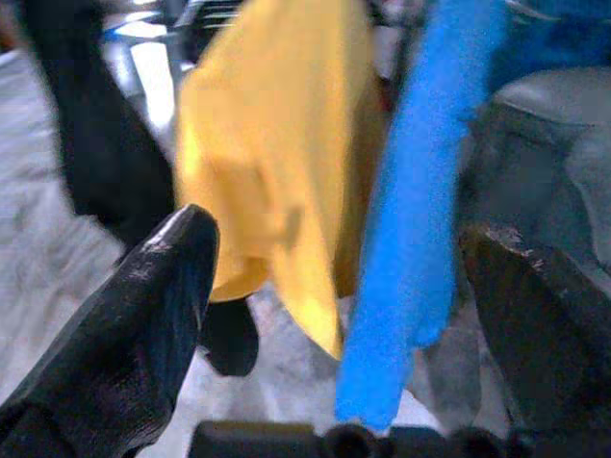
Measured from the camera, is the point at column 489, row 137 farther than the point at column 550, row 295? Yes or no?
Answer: yes
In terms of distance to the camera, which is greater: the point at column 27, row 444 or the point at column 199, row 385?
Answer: Farther: the point at column 199, row 385
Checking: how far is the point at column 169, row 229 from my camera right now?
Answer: The point at column 169, row 229 sits about 82 mm away.
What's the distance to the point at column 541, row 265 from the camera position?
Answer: It's 74 mm away.
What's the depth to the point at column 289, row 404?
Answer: Estimated at 789 mm.
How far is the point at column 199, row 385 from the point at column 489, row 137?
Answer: Approximately 749 mm.
